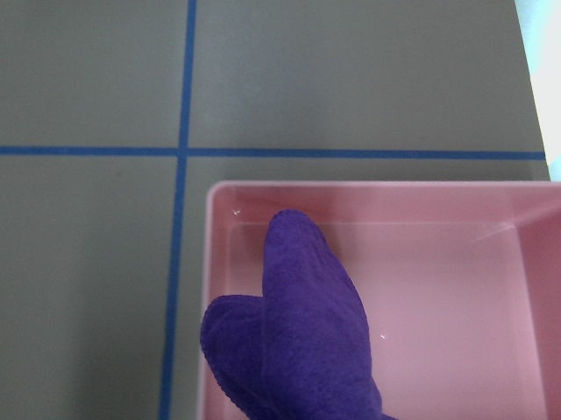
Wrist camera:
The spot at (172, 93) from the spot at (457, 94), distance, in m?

Close to 0.32 m.

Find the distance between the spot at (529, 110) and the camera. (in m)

The depth is 0.47 m.

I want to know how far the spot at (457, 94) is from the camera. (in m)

Somewhere near 0.47 m.

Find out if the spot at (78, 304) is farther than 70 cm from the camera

no

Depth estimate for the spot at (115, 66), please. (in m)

The camera is 0.45 m from the spot at (115, 66).

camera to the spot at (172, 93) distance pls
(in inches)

About 18 in.

